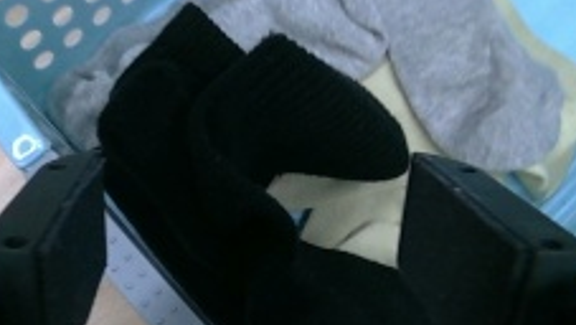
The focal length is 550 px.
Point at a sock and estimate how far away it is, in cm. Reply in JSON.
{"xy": [485, 97], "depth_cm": 22.1}
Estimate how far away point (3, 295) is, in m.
0.074
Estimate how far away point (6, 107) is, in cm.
15.2
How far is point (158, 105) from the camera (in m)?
0.179
